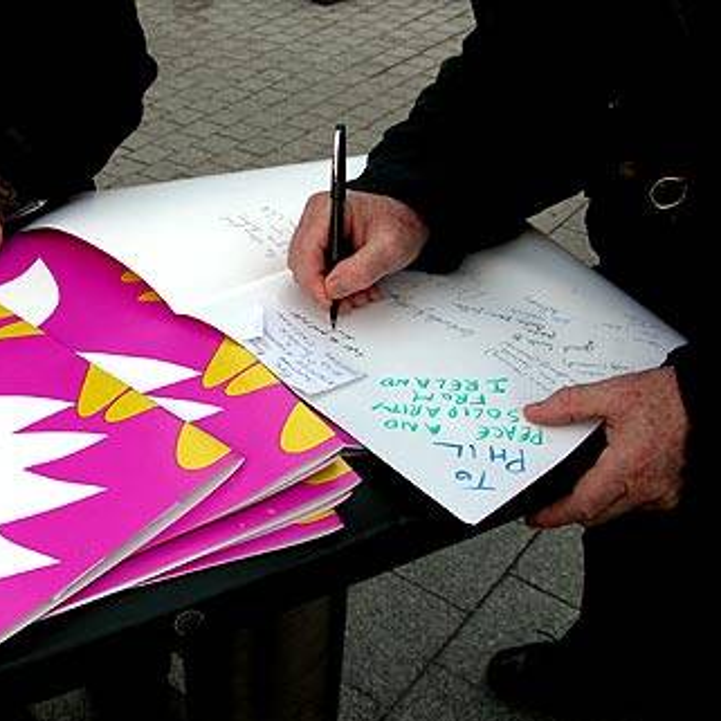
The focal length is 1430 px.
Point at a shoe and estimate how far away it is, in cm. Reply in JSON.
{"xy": [562, 681], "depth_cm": 155.2}
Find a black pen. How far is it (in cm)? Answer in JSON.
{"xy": [338, 210], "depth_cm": 101.0}
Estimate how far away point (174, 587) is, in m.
0.838
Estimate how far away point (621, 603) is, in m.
1.434
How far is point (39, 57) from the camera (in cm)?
123.7
